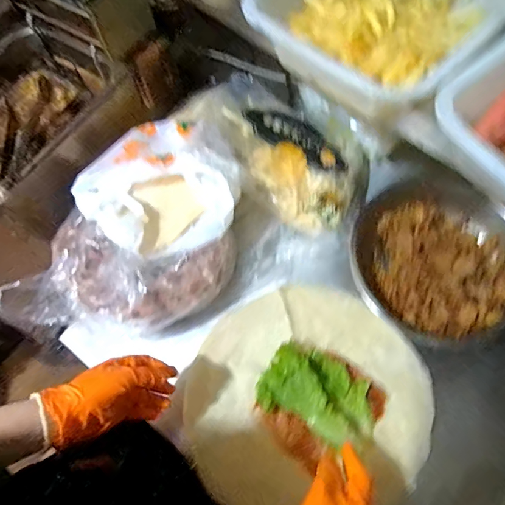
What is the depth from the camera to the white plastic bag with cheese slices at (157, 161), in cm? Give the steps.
Edges: (109, 239), (220, 142)
True size across the line of sight ≈ 25.2 cm
Size in pixels = √((220 - 109)² + (239 - 142)²) = 147 px
Focal length ≈ 410 px
Depth = focal length × true size / size in pixels = 410 × 25.2 / 147 = 70.3 cm
